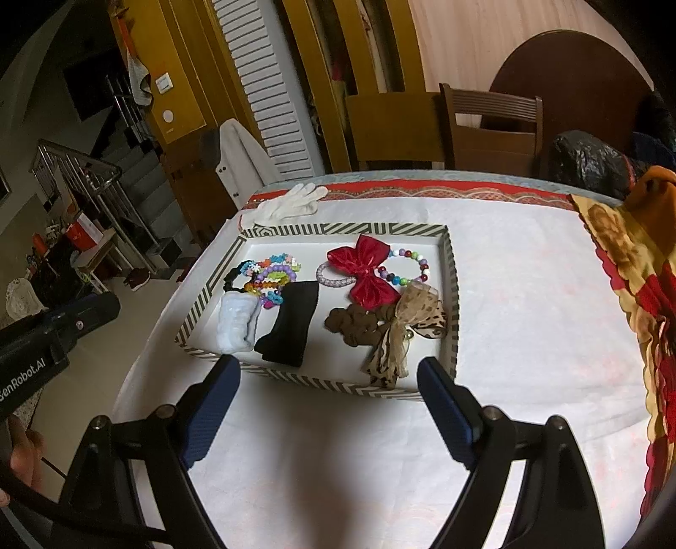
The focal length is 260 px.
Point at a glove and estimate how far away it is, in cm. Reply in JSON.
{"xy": [292, 202], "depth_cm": 50.5}
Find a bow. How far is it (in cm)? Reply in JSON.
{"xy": [369, 272], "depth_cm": 31.5}
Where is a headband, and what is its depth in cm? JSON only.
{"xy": [292, 323], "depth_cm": 28.0}
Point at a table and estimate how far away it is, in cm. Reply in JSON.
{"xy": [527, 320], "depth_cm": 23.8}
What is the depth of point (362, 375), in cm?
25.3
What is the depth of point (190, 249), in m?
2.073
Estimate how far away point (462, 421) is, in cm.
6.2
